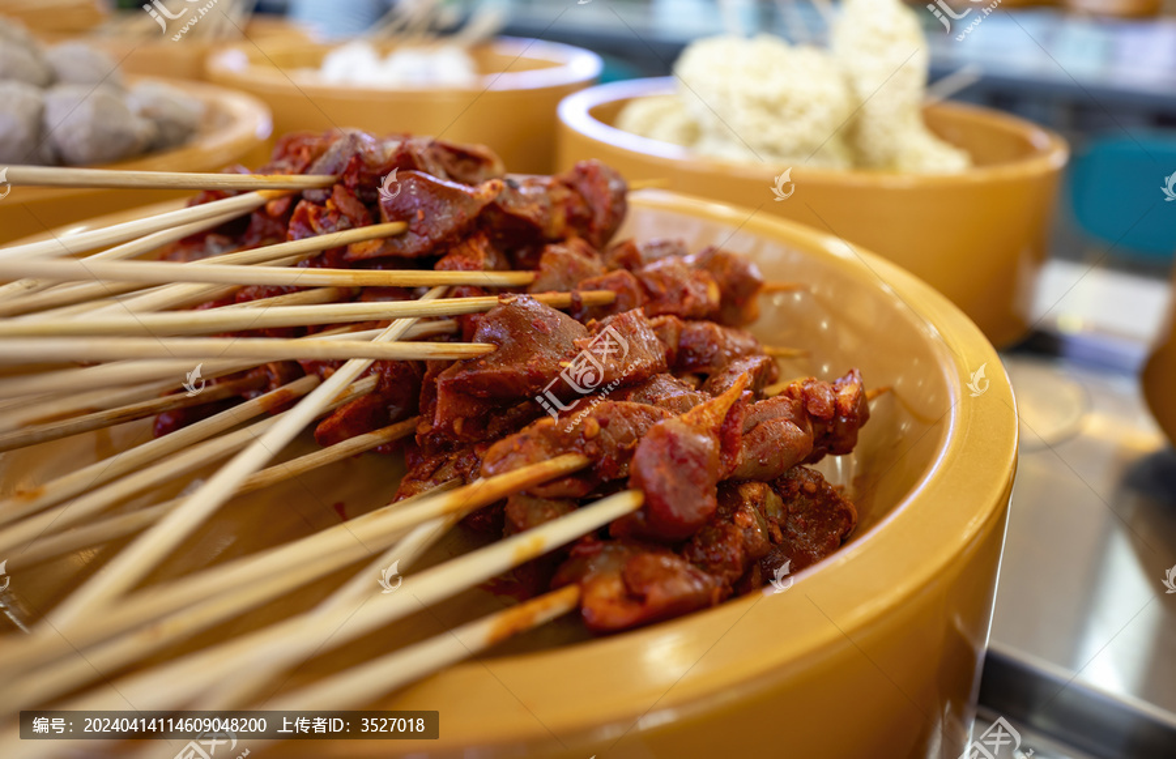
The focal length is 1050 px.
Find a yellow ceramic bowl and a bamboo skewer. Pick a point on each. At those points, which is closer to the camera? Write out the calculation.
Yellow ceramic bowl: pixel (877, 208), depth ≈ 46.5 cm
Bamboo skewer: pixel (326, 626), depth ≈ 22.1 cm
Comparison: 22.1 < 46.5
Closer: bamboo skewer
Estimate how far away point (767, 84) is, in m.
0.523
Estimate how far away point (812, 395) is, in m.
0.320
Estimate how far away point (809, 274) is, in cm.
40.0
